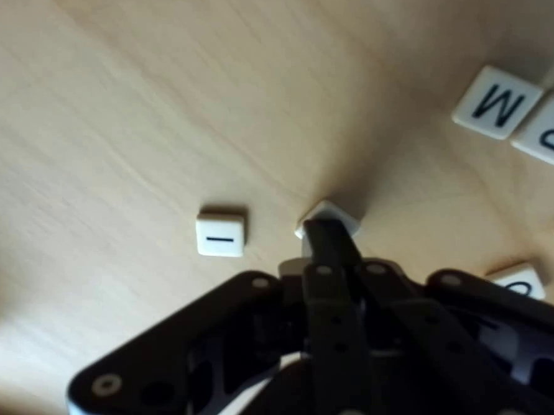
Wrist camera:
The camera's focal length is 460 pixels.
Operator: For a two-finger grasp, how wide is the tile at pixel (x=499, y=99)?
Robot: 0.020 m
